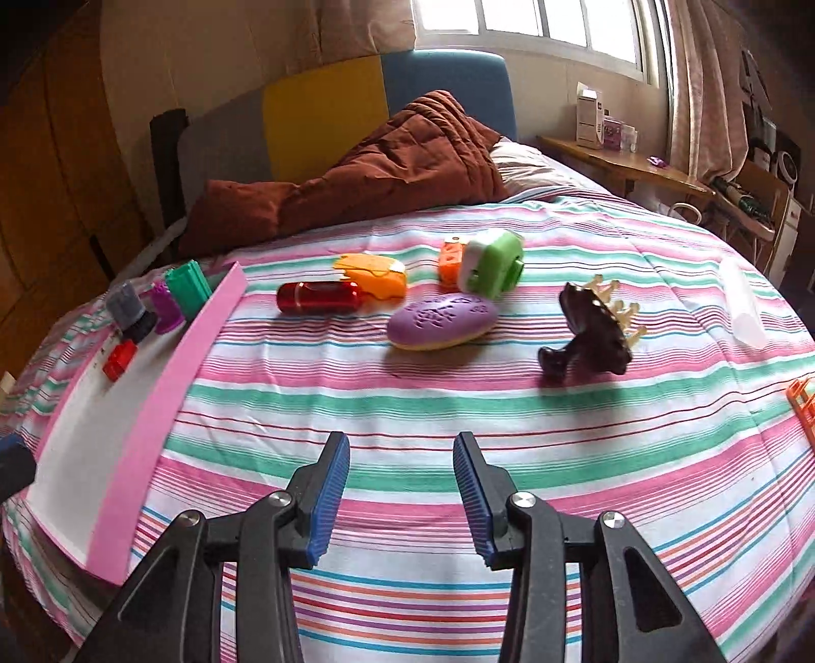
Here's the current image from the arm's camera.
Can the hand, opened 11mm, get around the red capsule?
no
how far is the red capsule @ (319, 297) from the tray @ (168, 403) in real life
141mm
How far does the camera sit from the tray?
173mm
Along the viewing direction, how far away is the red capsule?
238mm
